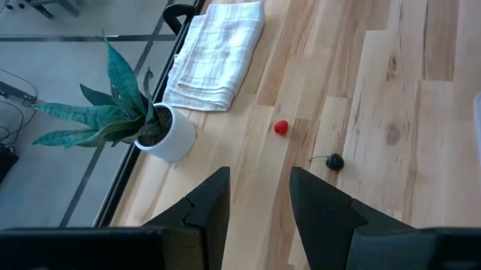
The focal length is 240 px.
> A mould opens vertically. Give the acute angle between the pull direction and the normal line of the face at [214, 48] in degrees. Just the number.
4
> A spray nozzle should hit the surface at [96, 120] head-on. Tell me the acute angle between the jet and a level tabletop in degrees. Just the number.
43
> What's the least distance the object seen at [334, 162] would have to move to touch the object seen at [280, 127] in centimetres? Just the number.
8.5
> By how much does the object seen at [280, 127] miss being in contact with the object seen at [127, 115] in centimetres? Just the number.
15.5
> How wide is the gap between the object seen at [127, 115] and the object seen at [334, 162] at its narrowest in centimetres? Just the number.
24.5
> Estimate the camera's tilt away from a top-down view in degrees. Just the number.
31
